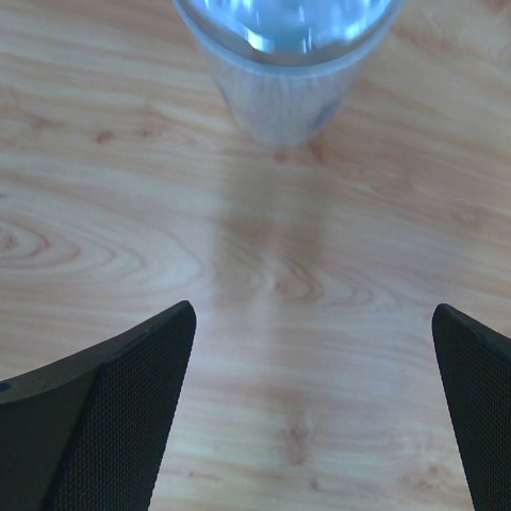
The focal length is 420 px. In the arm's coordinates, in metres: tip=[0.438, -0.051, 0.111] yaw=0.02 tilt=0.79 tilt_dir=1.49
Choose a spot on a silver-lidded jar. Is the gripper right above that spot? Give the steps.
Silver-lidded jar: at (283, 58)
Spot straight below the gripper: (298, 281)
Error right in the image: about -0.012 m
Error up in the image: about 0.072 m
Image right, in the arm's axes = (cos(yaw), sin(yaw)) = (cos(0.02), sin(0.02)) = (1.000, 0.020)
Image up, in the arm's axes = (-sin(yaw), cos(yaw)) = (-0.020, 1.000)
Move = error right * image right + error up * image up = -0.012 * (1.000, 0.020) + 0.072 * (-0.020, 1.000) = (-0.013, 0.072) m
Goal = tip + move = (0.438, -0.051) + (-0.013, 0.072) = (0.425, 0.021) m
Length of the move = sqrt((-0.013)^2 + 0.072^2) = 0.073 m
Lined up (within 0.02 m)? 0.073 >= 0.02, so no
